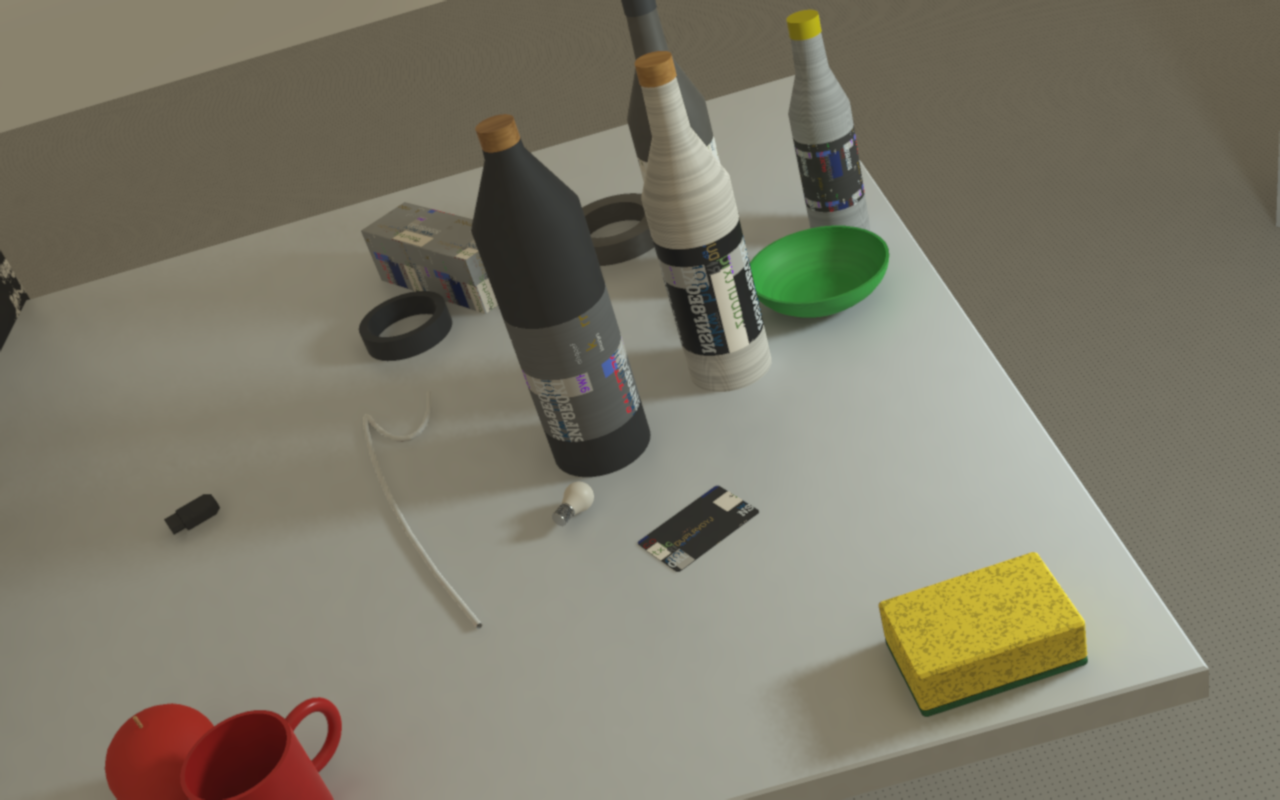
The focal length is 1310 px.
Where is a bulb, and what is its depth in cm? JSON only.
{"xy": [573, 502], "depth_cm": 107.0}
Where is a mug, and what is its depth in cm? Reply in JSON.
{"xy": [255, 755], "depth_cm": 90.0}
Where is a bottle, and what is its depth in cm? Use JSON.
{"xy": [699, 242], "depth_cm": 108.4}
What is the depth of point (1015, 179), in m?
3.097
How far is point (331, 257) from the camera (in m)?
1.595
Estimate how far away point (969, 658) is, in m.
0.816
